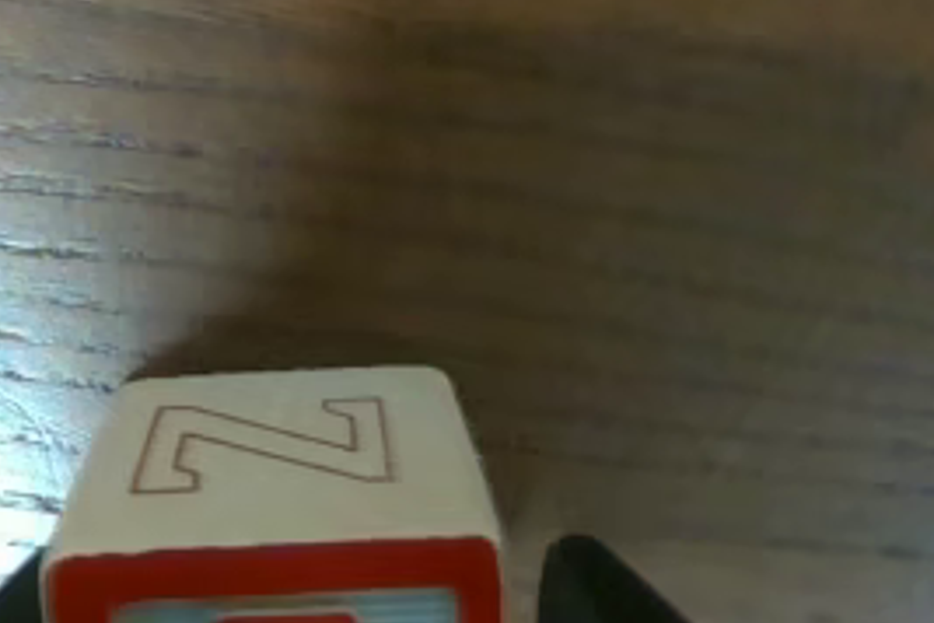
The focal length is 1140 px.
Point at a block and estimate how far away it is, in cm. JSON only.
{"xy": [271, 565], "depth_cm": 7.2}
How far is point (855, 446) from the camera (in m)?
0.104
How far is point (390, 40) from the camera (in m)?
0.095
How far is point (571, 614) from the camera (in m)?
0.081
